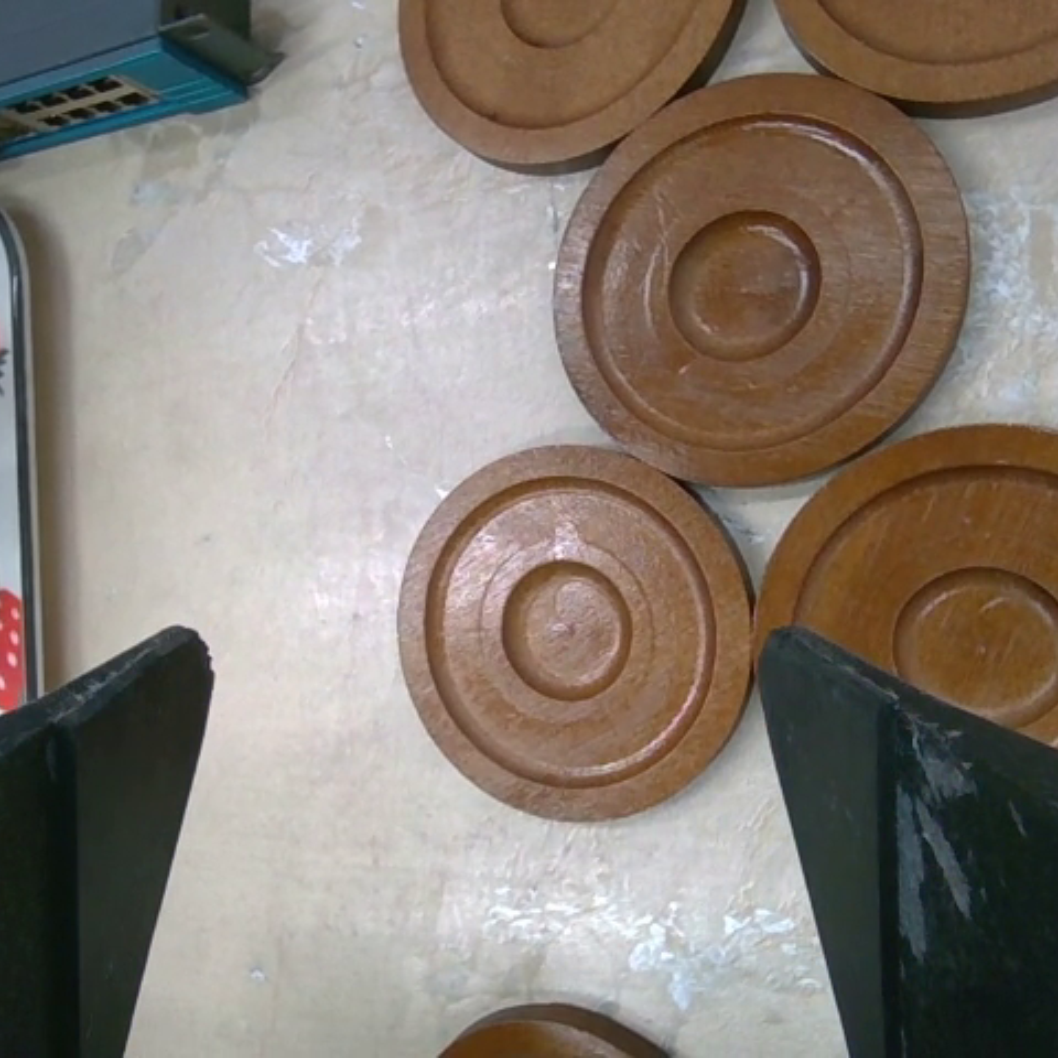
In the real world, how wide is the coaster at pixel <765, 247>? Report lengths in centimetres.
10.8
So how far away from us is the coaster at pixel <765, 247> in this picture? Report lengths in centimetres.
25.6
